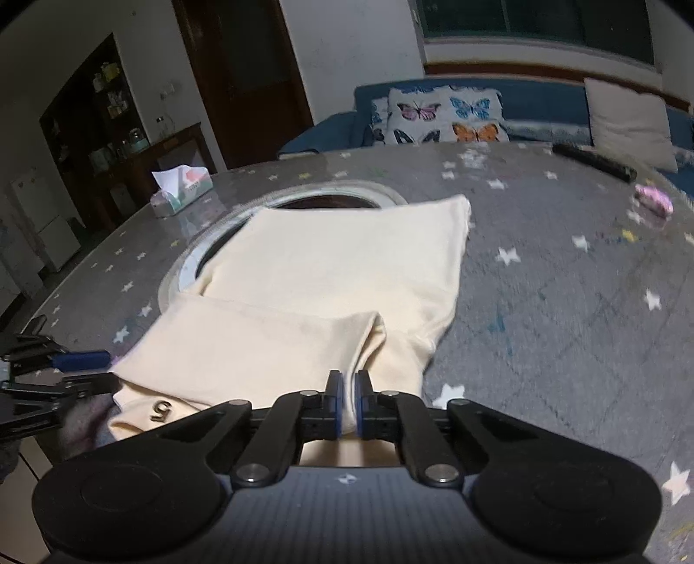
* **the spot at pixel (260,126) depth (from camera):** 222 cm
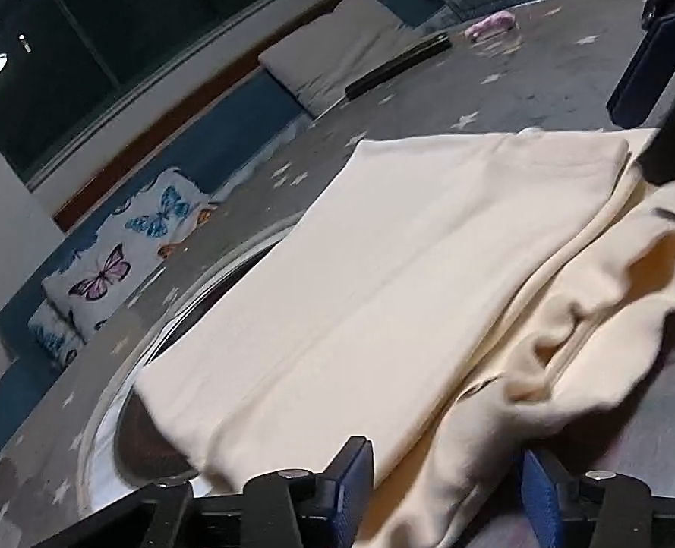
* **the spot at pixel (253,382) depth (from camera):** 32 cm
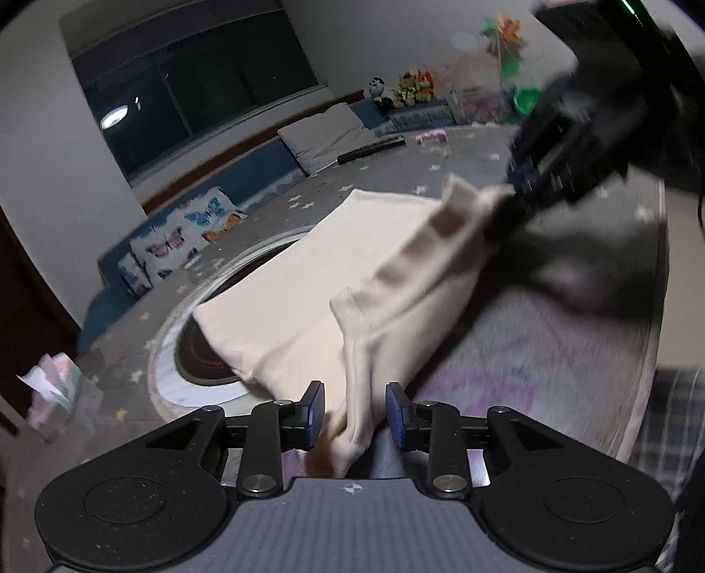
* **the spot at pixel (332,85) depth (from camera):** 267 cm
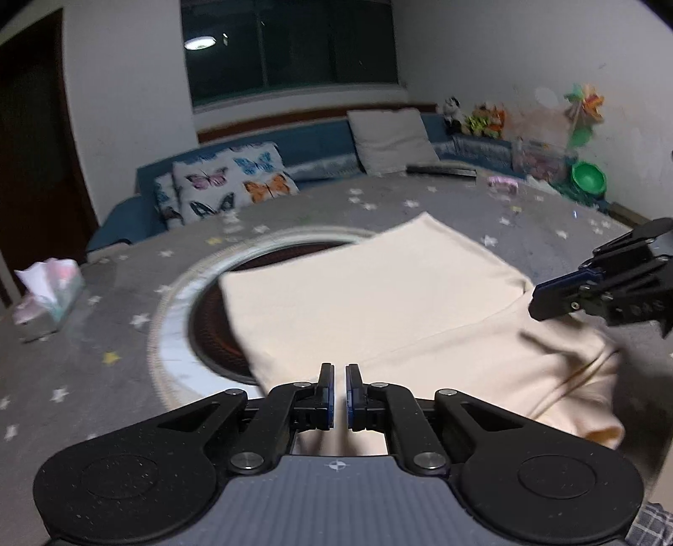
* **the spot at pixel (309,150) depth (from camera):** 183 cm
